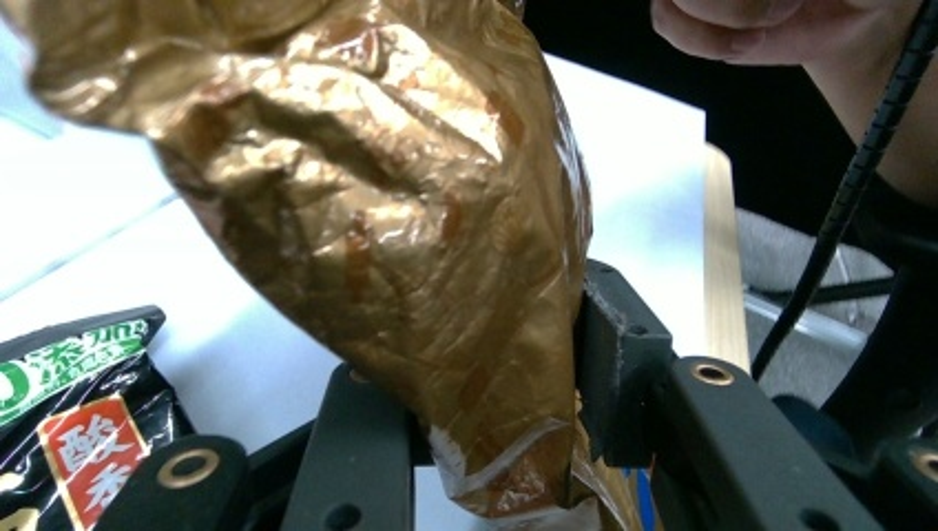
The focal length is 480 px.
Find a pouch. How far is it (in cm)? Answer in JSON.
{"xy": [388, 222], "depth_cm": 5.4}
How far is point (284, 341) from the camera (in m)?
0.182
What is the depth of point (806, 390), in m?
1.042
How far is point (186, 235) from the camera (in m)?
0.206
